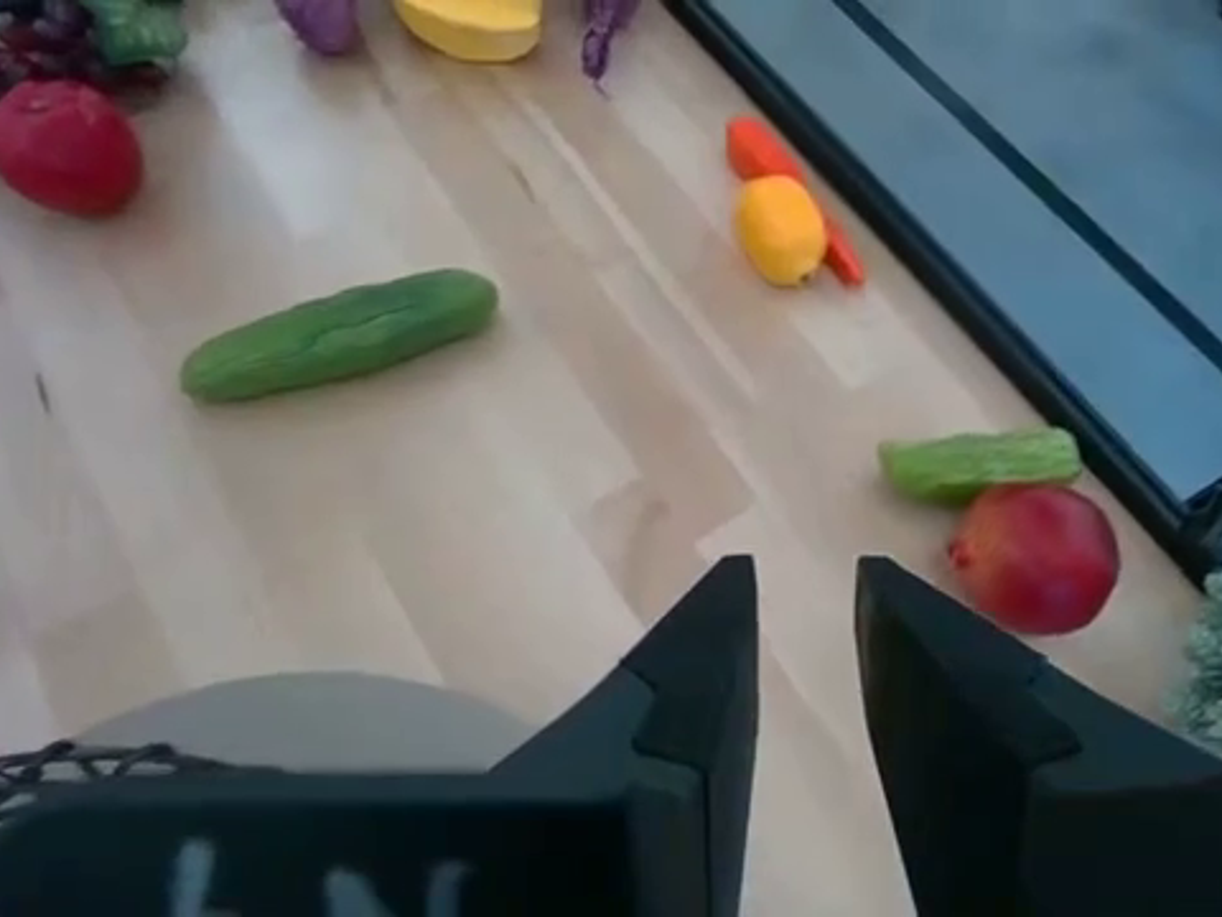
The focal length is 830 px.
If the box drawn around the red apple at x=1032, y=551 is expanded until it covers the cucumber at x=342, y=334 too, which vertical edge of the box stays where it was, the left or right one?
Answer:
right
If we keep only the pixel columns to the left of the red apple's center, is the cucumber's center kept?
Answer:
yes
